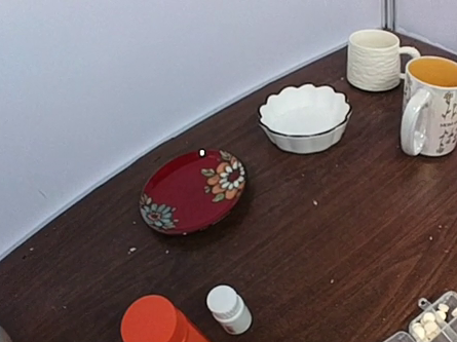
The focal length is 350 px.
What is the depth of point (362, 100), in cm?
55.9
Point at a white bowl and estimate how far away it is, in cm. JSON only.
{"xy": [304, 119], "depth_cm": 53.2}
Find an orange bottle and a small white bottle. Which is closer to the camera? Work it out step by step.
Orange bottle: pixel (156, 331), depth ~ 25.0 cm
Small white bottle: pixel (227, 305), depth ~ 31.0 cm
Compare the depths: 25.0 < 31.0
Closer to the camera: orange bottle
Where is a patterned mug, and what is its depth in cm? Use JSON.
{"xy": [430, 99], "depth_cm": 37.5}
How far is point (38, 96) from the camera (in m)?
0.426
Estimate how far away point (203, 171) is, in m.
0.502
